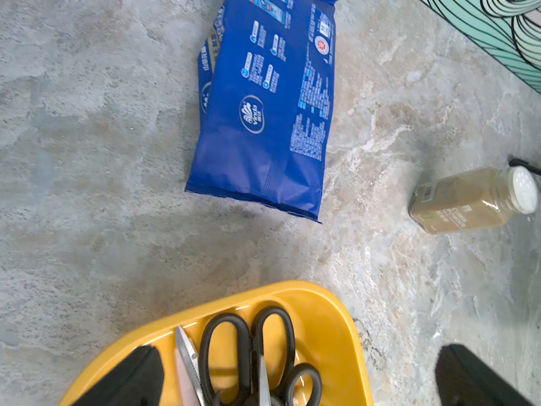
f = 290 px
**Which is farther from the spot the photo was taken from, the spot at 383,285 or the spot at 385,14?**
The spot at 385,14

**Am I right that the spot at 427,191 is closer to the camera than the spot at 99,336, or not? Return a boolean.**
False

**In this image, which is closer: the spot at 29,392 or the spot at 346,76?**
The spot at 29,392

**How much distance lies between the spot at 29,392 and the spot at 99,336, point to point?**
38 millimetres

